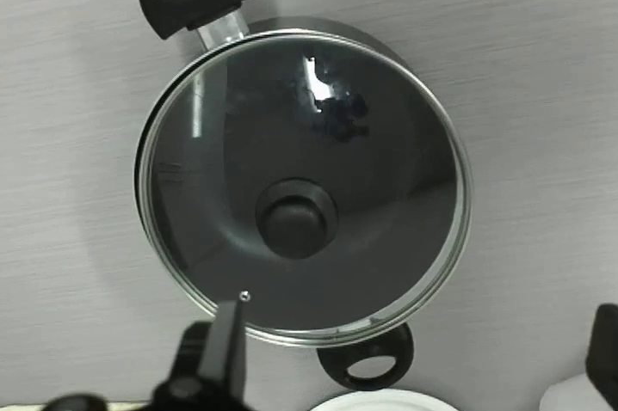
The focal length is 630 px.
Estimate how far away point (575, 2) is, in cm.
49.2
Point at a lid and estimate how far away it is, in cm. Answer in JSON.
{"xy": [301, 167], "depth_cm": 45.5}
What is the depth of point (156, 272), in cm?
62.5
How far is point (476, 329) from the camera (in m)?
0.648
